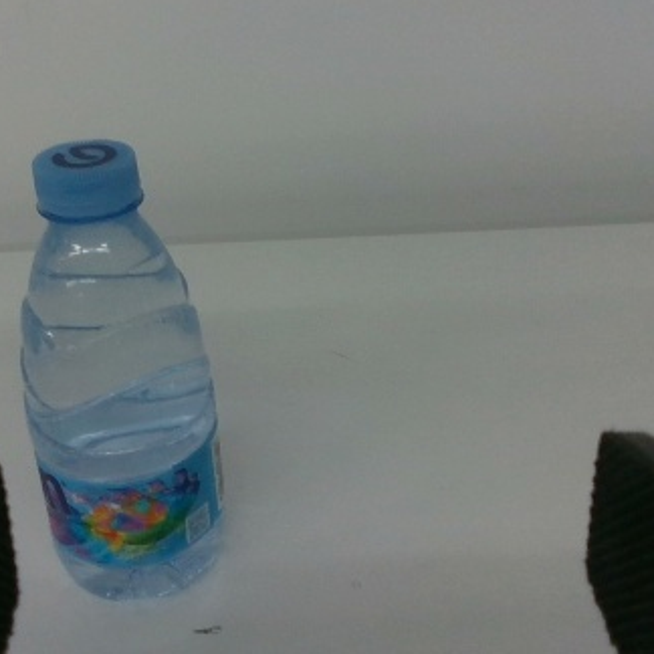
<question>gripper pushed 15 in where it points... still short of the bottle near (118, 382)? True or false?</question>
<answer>False</answer>
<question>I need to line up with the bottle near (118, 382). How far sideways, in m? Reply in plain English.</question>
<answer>To be in line with the bottle near (118, 382), the fingertips should slide 0.053 m left.</answer>
